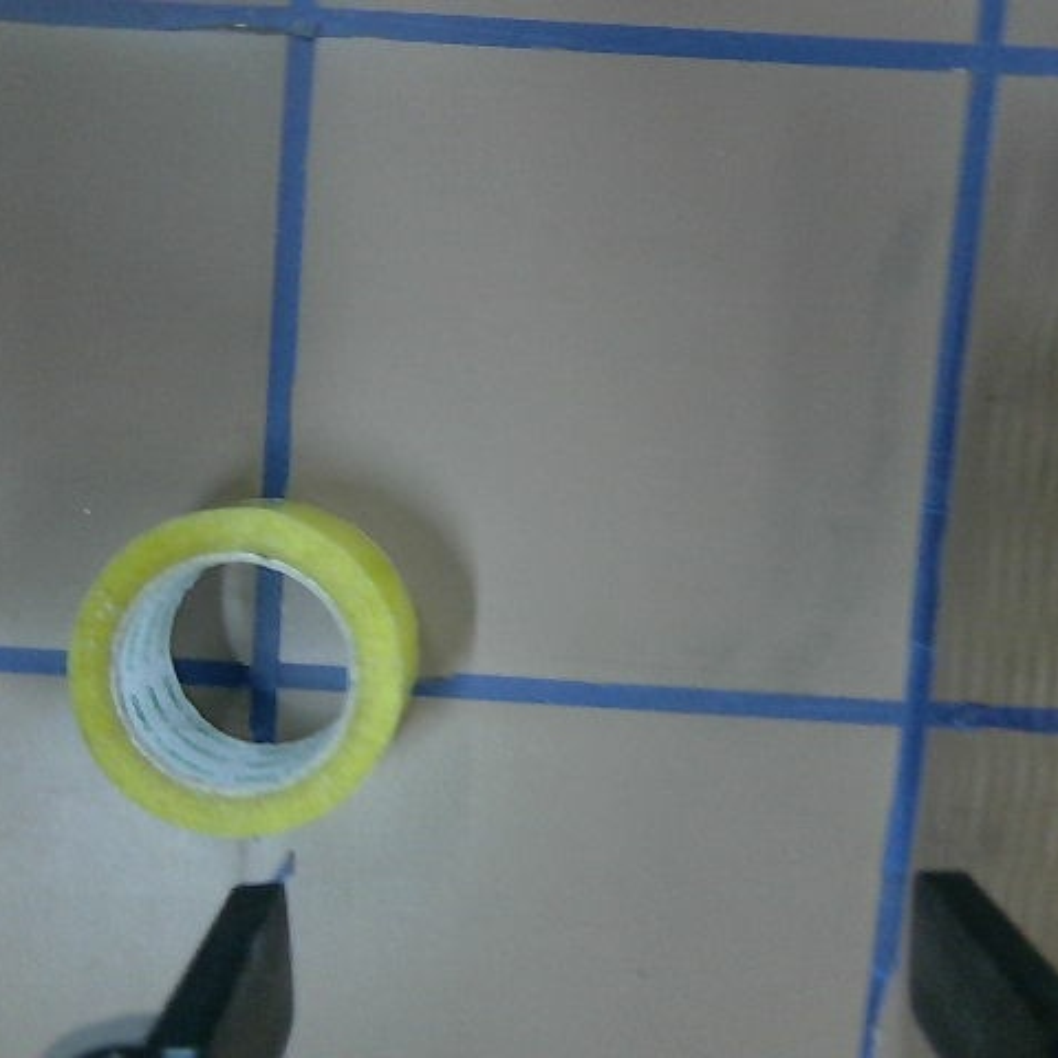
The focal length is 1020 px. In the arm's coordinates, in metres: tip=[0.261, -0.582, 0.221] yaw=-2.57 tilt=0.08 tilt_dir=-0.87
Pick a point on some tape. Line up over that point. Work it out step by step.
Tape: at (208, 781)
Spot straight below the gripper: (562, 672)
Offset right in the picture ≈ -0.120 m
Offset up in the picture ≈ -0.027 m
Picture right, in the arm's axes = (cos(yaw), sin(yaw)) = (cos(-2.57), sin(-2.57)) = (-0.841, -0.541)
Picture up, in the arm's axes = (-sin(yaw), cos(yaw)) = (0.541, -0.841)
Move = offset right × picture right + offset up × picture up = -0.120 × (-0.841, -0.541) + (-0.027) × (0.541, -0.841) = (0.086, 0.088) m
New position = tip + move = (0.261, -0.582) + (0.086, 0.088) = (0.347, -0.494) m
Distance to move = √(0.086² + 0.088²) = 0.123 m
Lined up to begin with (within 0.02 m)? 0.123 ≥ 0.02, so no
